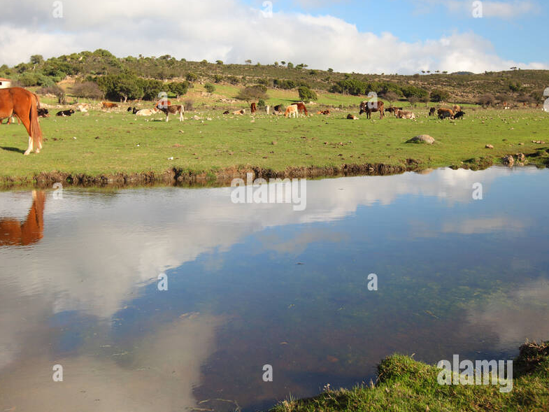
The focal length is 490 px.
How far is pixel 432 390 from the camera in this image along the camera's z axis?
6235 mm

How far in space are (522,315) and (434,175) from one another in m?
17.9

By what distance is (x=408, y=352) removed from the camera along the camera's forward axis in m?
7.98

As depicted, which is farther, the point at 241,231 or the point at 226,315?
the point at 241,231

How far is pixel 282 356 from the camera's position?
25.9 ft

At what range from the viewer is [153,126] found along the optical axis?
126 ft

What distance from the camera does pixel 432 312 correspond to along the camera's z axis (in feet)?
31.4

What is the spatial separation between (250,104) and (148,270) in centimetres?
5240

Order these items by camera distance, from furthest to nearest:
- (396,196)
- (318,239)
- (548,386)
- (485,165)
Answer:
(485,165) > (396,196) > (318,239) > (548,386)

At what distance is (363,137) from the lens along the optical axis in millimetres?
36496

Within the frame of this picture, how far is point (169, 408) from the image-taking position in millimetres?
6425

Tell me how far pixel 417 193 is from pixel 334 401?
1692 cm

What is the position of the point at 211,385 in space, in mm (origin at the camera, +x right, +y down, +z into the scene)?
(-931, 2648, 7068)

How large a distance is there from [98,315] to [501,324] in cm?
763

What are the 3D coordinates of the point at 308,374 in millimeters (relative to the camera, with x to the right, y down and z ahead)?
(523, 2576, 7327)

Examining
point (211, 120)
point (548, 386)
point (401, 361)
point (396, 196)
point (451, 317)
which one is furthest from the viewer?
point (211, 120)

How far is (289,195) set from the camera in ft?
70.1

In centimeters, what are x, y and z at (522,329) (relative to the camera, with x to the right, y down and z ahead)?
(445, 222, 869)

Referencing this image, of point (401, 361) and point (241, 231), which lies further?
point (241, 231)

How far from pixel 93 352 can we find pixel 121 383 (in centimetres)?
123

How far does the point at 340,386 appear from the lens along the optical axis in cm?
696

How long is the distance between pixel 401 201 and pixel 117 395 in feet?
51.5

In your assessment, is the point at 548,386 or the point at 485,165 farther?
the point at 485,165
